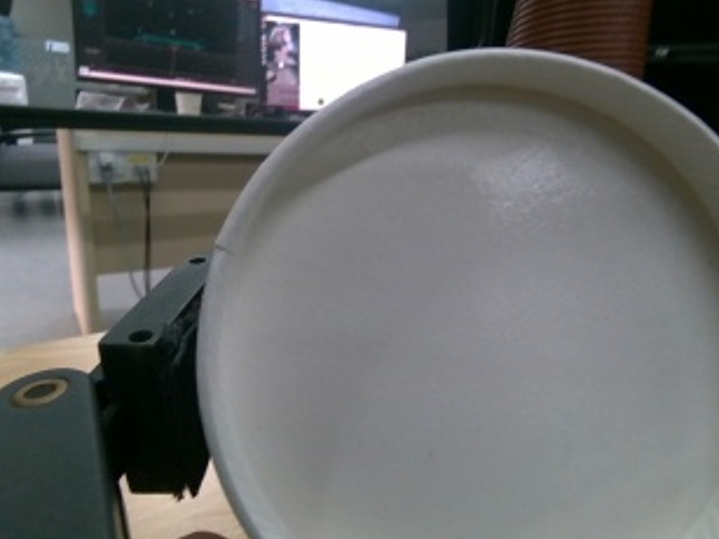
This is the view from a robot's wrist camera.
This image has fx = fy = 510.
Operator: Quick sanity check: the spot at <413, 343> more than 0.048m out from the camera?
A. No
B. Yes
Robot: B.
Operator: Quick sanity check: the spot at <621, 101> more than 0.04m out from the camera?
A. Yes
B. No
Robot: A.
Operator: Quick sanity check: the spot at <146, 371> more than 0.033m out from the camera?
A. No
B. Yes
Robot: B.
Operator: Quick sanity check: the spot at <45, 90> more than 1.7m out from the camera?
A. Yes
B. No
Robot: A.
